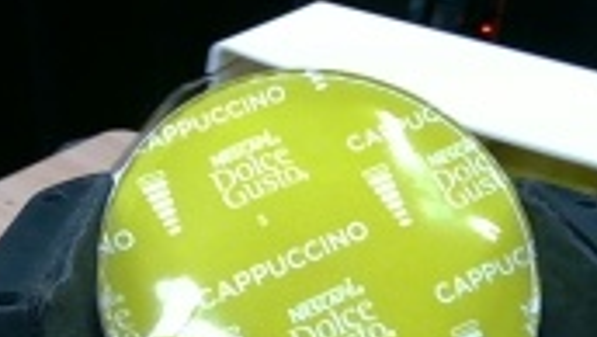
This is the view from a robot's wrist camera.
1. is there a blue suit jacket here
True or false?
false
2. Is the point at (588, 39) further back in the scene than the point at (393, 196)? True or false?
true
